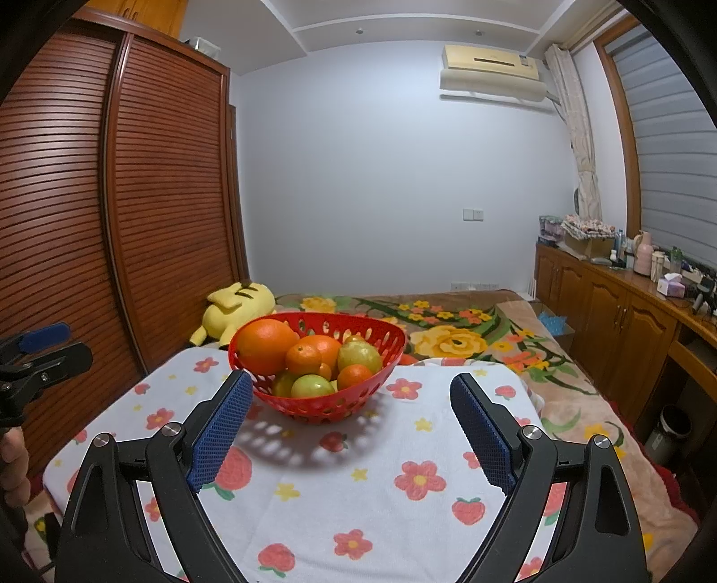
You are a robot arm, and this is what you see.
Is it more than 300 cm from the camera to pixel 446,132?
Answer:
no
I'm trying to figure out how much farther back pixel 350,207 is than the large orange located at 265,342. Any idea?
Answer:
178 cm
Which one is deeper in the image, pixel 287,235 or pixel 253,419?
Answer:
pixel 287,235
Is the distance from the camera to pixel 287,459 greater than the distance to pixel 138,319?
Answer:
no
